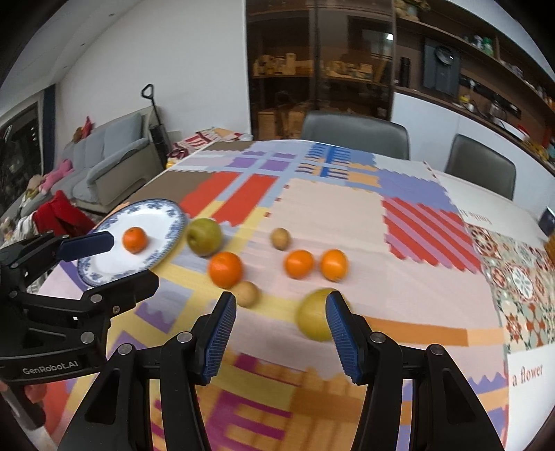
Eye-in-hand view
nearer the camera, point <244, 146> or point <370, 313>: Point <370, 313>.
point <453, 217> camera depth: 33.2 centimeters.
point <236, 147> z distance from camera: 61.0 centimeters.
point <371, 231> vs point <230, 196> closest: Point <371, 231>.
sensor-to-point <438, 142> distance: 81.5 centimeters.
distance from point <453, 217> to point <230, 196>: 45.2 centimeters.
